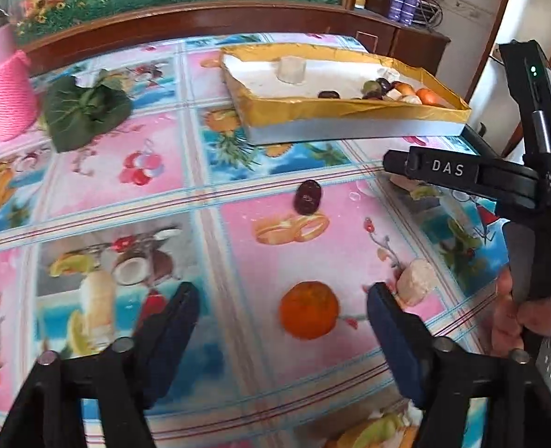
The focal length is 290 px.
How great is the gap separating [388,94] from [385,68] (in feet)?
0.475

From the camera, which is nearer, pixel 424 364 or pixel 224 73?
pixel 424 364

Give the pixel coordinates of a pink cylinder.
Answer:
[6, 97]

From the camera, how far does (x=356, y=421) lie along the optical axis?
12.1 cm

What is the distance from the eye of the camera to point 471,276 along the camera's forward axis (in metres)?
0.183

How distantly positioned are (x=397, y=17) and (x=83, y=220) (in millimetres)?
1494

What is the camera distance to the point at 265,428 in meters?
0.118

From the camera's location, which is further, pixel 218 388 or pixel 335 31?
pixel 335 31

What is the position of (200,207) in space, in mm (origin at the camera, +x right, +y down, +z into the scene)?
(-54, -12, 202)

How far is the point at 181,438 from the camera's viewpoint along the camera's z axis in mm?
109

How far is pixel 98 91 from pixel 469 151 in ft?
1.472

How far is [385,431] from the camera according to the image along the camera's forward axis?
0.117 m

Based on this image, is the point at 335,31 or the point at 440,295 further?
the point at 335,31

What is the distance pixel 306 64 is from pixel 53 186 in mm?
330

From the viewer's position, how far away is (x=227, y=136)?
0.848 feet

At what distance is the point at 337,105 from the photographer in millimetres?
227

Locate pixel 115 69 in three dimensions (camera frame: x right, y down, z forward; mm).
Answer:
(-243, -227, 333)

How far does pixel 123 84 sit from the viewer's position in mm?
320
